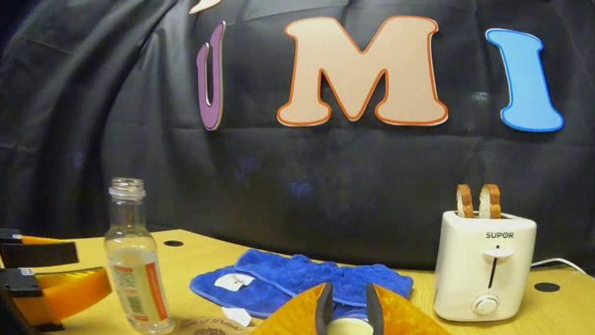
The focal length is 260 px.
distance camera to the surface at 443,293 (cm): 26
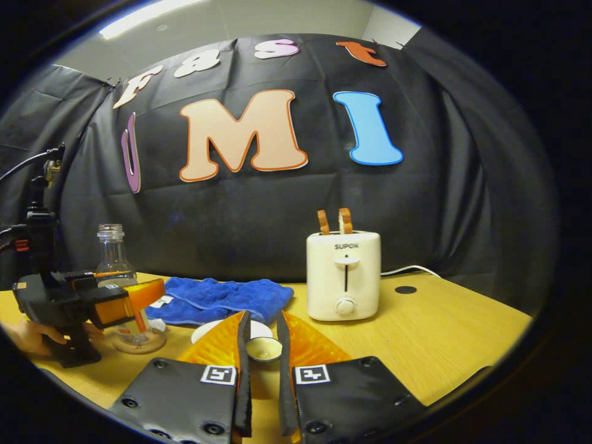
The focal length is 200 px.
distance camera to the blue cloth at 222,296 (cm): 36
